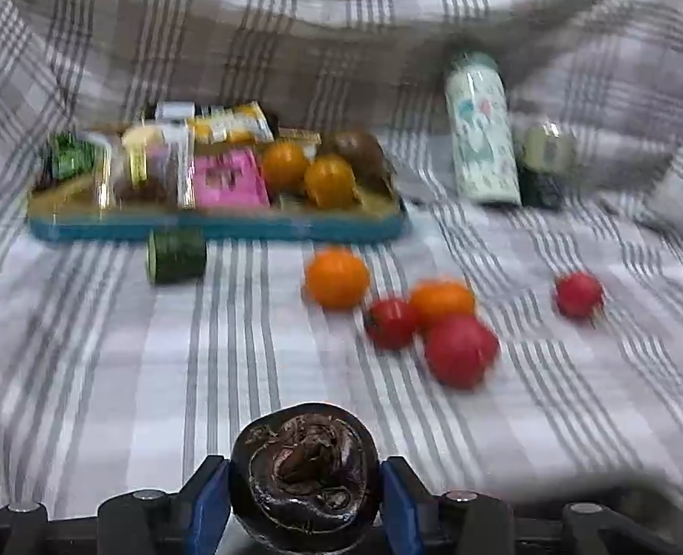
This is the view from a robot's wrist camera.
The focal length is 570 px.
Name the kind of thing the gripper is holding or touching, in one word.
Fruit
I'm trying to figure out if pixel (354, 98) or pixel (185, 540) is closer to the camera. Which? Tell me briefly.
The closer one is pixel (185, 540).
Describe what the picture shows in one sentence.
A gripper is at a dark, shiny round object in front of a plaid cloth with scattered orange and red fruits, a green cut piece, a tray of snacks and fruit, and a patterned bottle.
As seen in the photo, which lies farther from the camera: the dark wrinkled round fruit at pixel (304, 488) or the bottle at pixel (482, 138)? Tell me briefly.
My answer is the bottle.
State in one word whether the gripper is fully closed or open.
Open
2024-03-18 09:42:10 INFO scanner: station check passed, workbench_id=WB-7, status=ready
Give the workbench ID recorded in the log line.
WB-7
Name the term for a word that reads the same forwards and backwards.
A palindrome
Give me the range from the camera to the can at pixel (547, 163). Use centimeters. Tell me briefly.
Roughly 58.5cm from the viewpoint.
